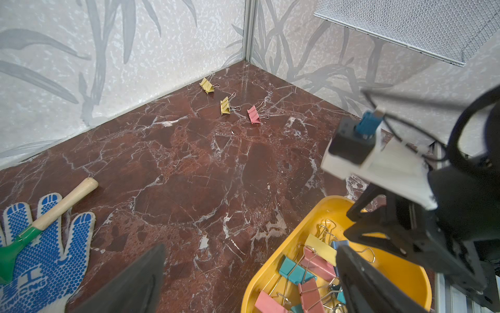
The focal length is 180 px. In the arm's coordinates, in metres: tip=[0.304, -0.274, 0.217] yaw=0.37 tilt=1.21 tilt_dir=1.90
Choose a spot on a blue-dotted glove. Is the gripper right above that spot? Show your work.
Blue-dotted glove: at (49, 269)
Spot straight below the gripper: (233, 299)
Offset right in the image ≈ -0.253 m
Offset up in the image ≈ 0.027 m
Image right, in the arm's axes = (cos(yaw), sin(yaw)) = (cos(0.37), sin(0.37)) = (0.932, 0.362)
Image up, in the arm's axes = (-sin(yaw), cos(yaw)) = (-0.362, 0.932)
Move = offset right * image right + offset up * image up = -0.253 * (0.932, 0.362) + 0.027 * (-0.362, 0.932) = (-0.246, -0.066) m
Target = tip + move = (0.304, -0.274) + (-0.246, -0.066) = (0.058, -0.340) m
Length of the move = sqrt((-0.246)^2 + (-0.066)^2) = 0.255 m
Lined up (within 0.02 m)? 0.255 >= 0.02, so no
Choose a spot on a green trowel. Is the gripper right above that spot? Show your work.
Green trowel: at (66, 203)
Spot straight below the gripper: (233, 299)
Offset right in the image ≈ -0.277 m
Offset up in the image ≈ 0.111 m
Image right, in the arm's axes = (cos(yaw), sin(yaw)) = (cos(0.37), sin(0.37)) = (0.932, 0.362)
Image up, in the arm's axes = (-sin(yaw), cos(yaw)) = (-0.362, 0.932)
Move = offset right * image right + offset up * image up = -0.277 * (0.932, 0.362) + 0.111 * (-0.362, 0.932) = (-0.298, 0.003) m
Target = tip + move = (0.304, -0.274) + (-0.298, 0.003) = (0.006, -0.271) m
Length of the move = sqrt((-0.298)^2 + 0.003^2) = 0.298 m
Lined up (within 0.02 m)? 0.298 >= 0.02, so no
